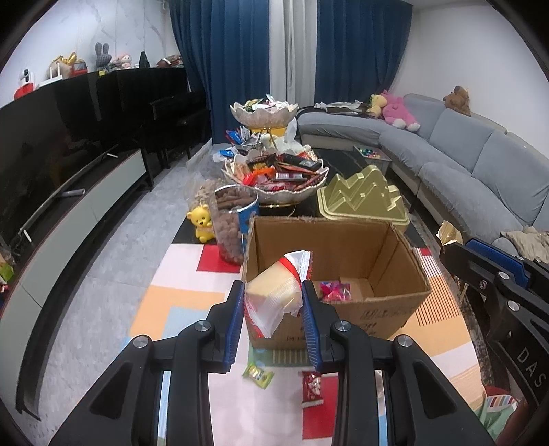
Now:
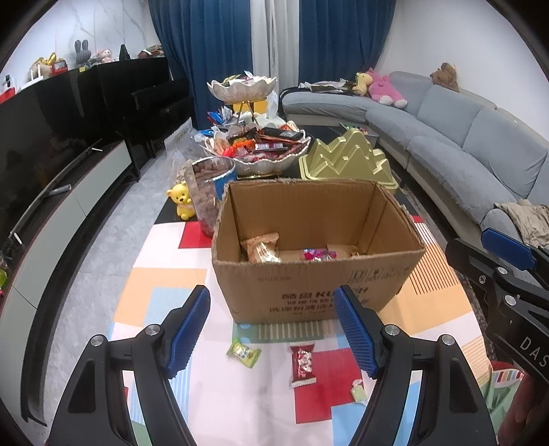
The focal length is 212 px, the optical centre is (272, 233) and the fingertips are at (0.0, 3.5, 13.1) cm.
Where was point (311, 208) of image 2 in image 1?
[329, 245]
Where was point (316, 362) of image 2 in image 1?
[324, 386]
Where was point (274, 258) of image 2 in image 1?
[292, 290]
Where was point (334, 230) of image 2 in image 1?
[347, 265]
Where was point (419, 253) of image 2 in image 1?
[425, 294]
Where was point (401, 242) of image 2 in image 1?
[409, 281]
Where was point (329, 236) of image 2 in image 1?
[343, 270]
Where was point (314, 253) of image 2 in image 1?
[331, 286]
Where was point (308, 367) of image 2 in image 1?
[317, 390]
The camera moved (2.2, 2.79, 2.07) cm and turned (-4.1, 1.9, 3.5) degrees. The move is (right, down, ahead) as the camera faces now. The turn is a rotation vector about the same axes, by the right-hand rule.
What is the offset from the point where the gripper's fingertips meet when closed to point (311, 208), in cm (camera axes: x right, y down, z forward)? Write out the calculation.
Match in image 1: (329, 245)
Lens distortion: small
Corrected for the turn = (329, 245) rotated by (4.1, -1.9, -3.5) degrees = (322, 227)
Parallax in y = 227 - 208 = 19 px
Pixels from centre = 227 - 233 = -6 px
Depth = (focal length * move down - pixels from centre * move ahead) / parallax = (212 * 2.79 - (-6) * 2.07) / 19 = (591.48 - (-12.42)) / 19 = 603.9 / 19 = 31.8 cm
Right of the camera ≈ 6.0 cm
Down from the camera ≈ -3.7 cm
Offset = (right, down, depth) - fingertips = (6.0, -3.7, 31.8) - (0.0, 3.5, 13.1) = (6.0, -7.2, 18.7) cm
Is that point where the fingertips would close? no
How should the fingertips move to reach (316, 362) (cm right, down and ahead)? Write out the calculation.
Match in image 1: (324, 386)
Lens distortion: too large to triangulate
Depth ≈ 24.8 cm
Right of the camera ≈ 6.2 cm
Down from the camera ≈ 17.9 cm
Offset = (right, down, depth) - fingertips = (6.2, 17.9, 24.8) - (0.0, 3.5, 13.1) = (6.2, 14.4, 11.7) cm
Is that point where the fingertips would close? no
